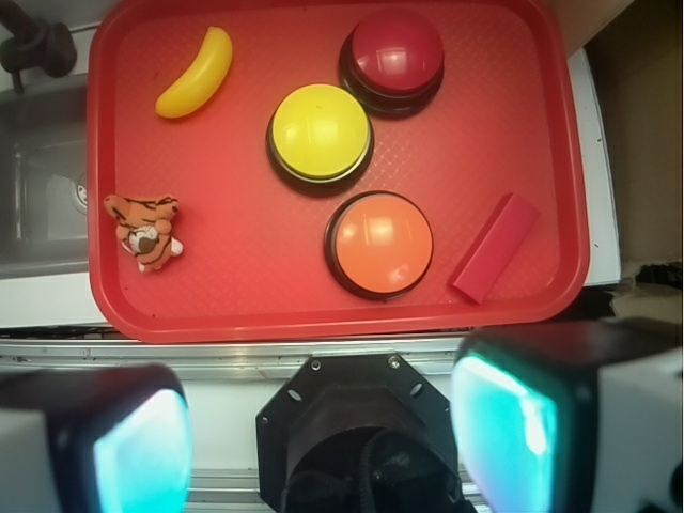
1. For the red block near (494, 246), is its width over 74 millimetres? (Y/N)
N.
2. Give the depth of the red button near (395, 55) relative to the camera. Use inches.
The camera is 10.7 inches from the red button near (395, 55).
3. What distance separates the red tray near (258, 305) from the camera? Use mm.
298 millimetres or so.
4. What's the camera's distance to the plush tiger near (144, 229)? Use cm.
About 27.6 centimetres.
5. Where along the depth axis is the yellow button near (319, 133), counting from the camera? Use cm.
I'd estimate 27.1 centimetres.
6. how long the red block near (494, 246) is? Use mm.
Roughly 97 millimetres.
